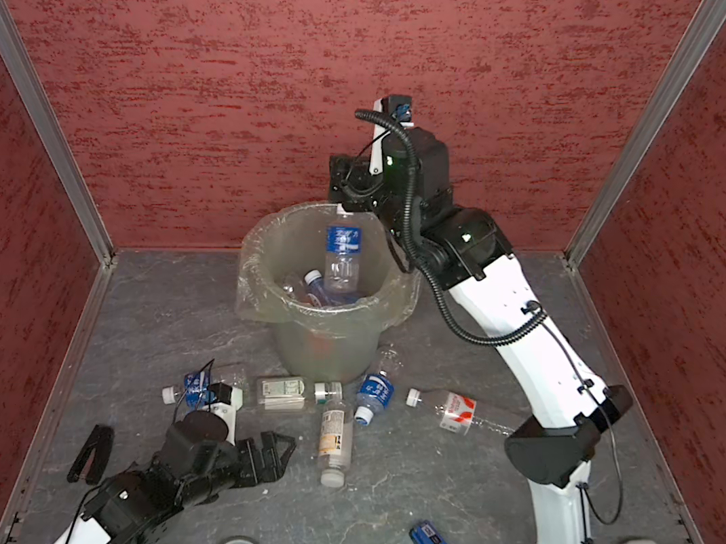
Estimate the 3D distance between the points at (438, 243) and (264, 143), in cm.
62.5
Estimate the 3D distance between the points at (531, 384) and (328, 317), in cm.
33.4
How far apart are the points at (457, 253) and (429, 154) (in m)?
0.102
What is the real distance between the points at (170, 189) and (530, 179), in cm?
81.5
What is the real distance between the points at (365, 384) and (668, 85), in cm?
78.7
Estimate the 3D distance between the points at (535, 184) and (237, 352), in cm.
76.3
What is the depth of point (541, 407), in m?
0.506
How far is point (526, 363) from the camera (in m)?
0.510
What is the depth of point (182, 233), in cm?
124.4
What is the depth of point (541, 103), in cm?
95.7
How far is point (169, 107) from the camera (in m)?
0.968
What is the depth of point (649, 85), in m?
0.935
